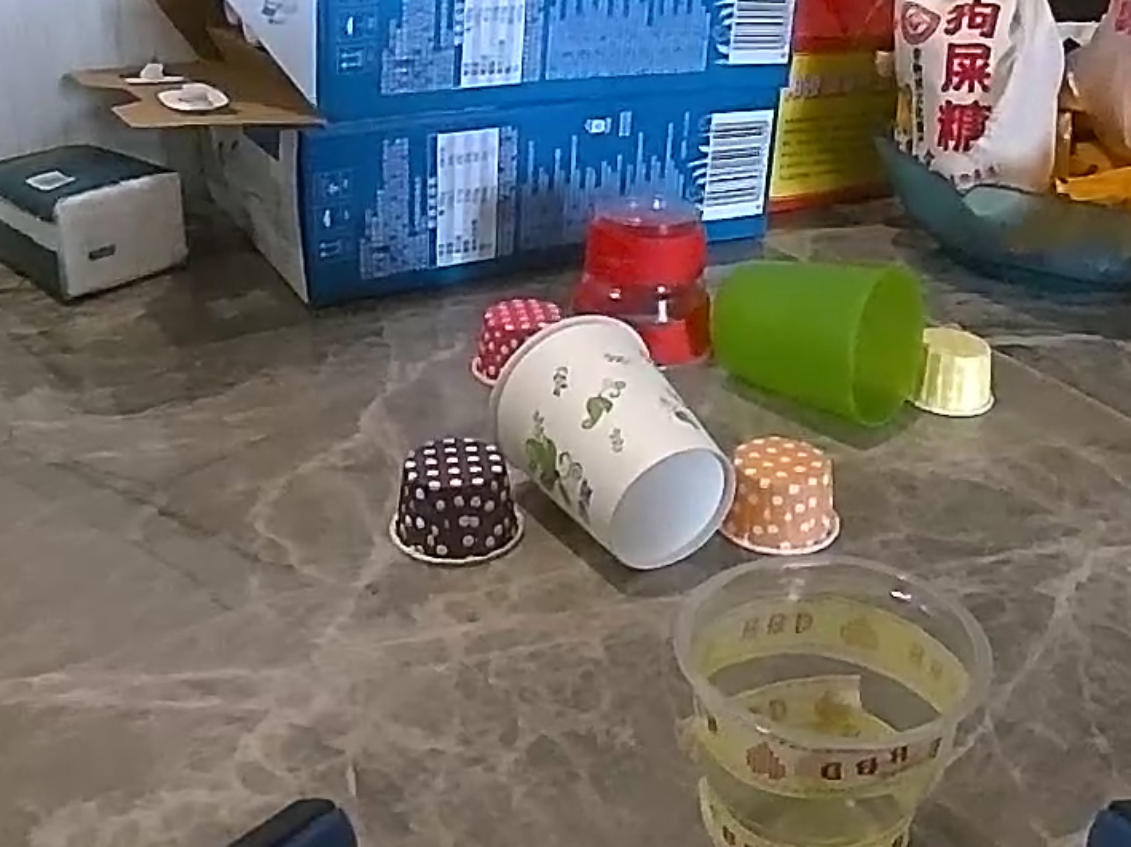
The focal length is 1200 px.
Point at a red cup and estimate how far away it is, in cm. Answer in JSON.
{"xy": [645, 265], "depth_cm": 55.4}
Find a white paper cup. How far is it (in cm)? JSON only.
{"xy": [618, 464], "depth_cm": 40.6}
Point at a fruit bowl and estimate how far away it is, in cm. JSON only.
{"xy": [1056, 209], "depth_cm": 64.7}
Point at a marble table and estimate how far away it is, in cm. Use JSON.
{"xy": [83, 560], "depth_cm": 40.5}
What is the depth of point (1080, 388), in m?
0.606
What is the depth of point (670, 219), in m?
0.561
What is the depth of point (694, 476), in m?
0.417
